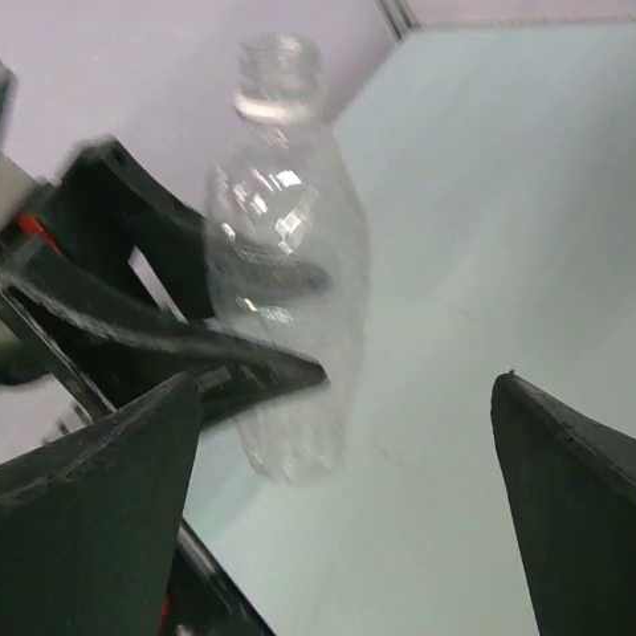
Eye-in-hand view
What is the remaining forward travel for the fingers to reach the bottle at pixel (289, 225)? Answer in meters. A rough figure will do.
around 0.07 meters

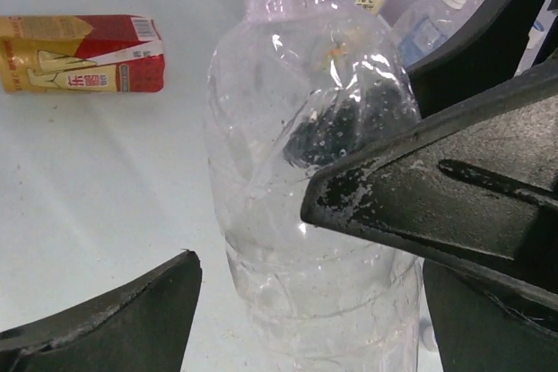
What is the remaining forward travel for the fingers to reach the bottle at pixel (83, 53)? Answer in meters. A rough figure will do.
around 0.25 meters

